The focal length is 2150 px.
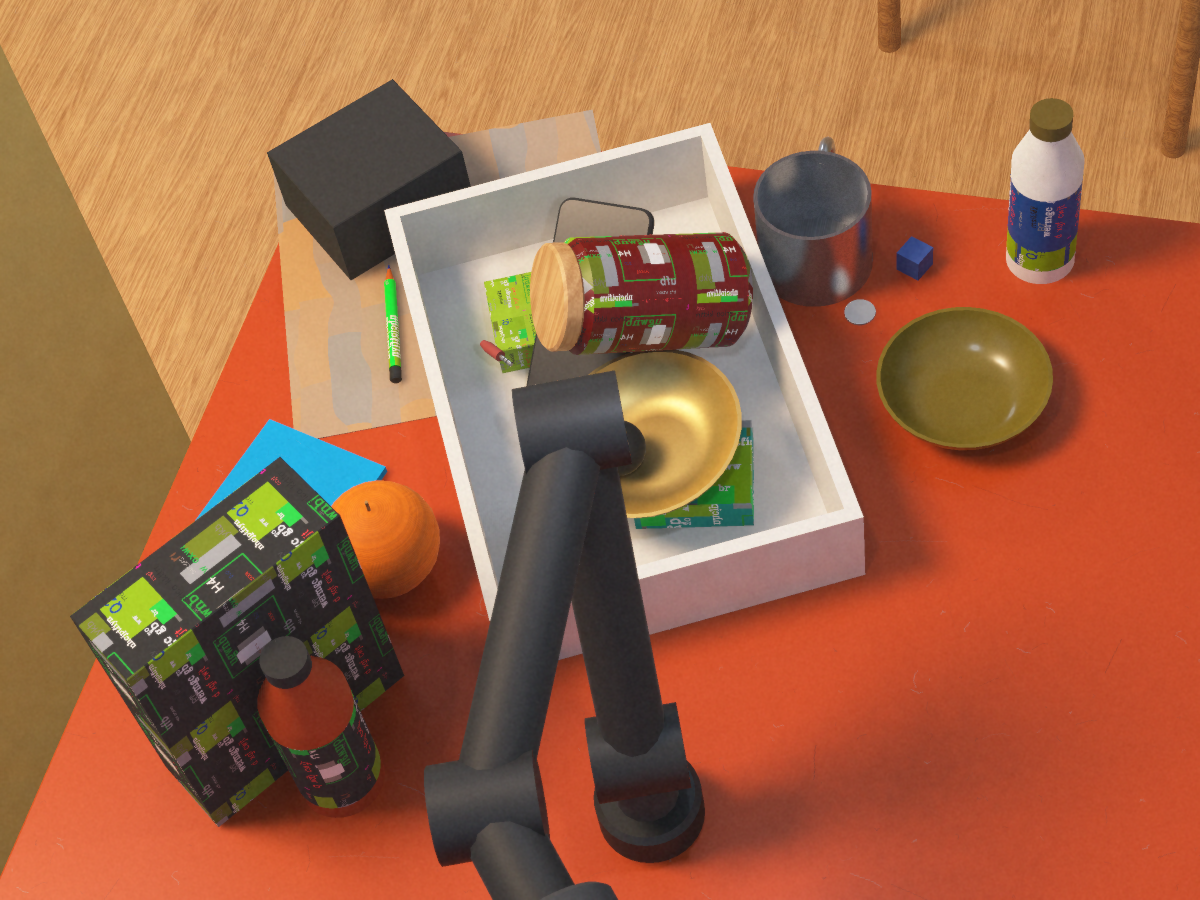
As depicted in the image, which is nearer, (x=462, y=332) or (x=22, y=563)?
(x=462, y=332)

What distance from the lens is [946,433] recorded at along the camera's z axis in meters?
1.562

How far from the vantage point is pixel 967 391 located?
158.0cm

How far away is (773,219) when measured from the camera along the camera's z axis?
1.671m

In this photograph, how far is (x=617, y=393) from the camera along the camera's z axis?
1176 millimetres

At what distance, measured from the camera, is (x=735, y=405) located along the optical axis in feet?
4.946

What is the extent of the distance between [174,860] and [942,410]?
62.9cm

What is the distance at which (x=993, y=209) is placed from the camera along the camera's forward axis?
1680 millimetres

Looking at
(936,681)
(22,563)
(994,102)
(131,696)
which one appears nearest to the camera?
(131,696)

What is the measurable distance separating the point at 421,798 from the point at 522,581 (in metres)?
0.343

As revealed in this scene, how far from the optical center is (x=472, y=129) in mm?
2694

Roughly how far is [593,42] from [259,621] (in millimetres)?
1560

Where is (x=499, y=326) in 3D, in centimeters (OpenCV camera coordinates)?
(-7.6, -9.4, 163.0)

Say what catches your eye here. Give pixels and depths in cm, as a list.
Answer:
- box (365, 173): 168.8 cm
- bowl (964, 378): 158.7 cm

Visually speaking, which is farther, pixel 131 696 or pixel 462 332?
pixel 462 332

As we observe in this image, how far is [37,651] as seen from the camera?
2105 mm

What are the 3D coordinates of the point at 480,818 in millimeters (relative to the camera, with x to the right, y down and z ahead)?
(-62, 192, 1123)

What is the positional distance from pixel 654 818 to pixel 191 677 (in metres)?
0.307
